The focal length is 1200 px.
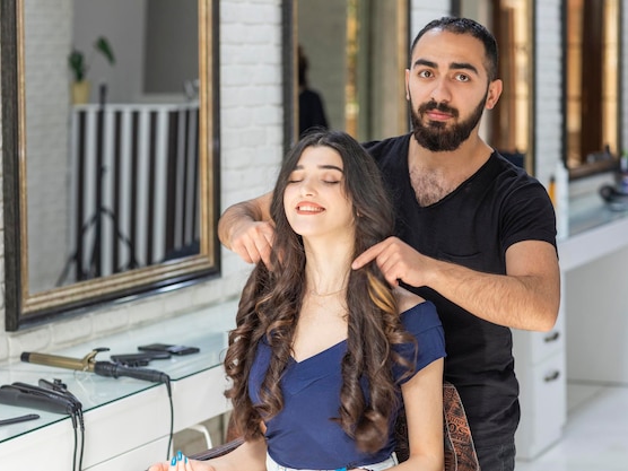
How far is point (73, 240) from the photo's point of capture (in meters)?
2.97

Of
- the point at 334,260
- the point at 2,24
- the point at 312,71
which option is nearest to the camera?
the point at 334,260

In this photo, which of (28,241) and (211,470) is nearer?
(211,470)

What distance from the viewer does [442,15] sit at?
4674mm

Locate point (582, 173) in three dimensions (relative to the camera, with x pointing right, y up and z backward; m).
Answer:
(1.34, 0.31, -6.03)

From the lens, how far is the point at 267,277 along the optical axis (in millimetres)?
2170

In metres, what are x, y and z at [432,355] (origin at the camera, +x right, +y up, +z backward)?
(0.20, -0.20, -2.04)

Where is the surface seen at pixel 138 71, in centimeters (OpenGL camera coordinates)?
(-46, 43, -318)

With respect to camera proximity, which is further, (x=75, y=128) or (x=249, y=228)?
(x=75, y=128)

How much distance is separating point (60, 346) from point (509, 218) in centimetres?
119

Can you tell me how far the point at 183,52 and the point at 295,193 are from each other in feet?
4.23

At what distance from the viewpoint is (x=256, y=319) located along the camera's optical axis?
2.16 meters

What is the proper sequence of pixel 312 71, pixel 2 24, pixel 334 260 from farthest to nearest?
pixel 312 71 → pixel 2 24 → pixel 334 260

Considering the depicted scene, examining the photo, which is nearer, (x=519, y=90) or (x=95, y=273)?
(x=95, y=273)

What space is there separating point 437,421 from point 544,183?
148 inches

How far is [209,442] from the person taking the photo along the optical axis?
2.72 metres

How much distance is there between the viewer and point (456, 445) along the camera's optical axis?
2120mm

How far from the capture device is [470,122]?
218cm

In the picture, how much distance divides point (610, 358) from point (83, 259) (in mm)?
3144

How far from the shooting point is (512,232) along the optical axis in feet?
6.93

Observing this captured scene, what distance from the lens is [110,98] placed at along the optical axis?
3.13m

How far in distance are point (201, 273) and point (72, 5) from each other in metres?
0.81

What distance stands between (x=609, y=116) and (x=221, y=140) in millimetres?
3657
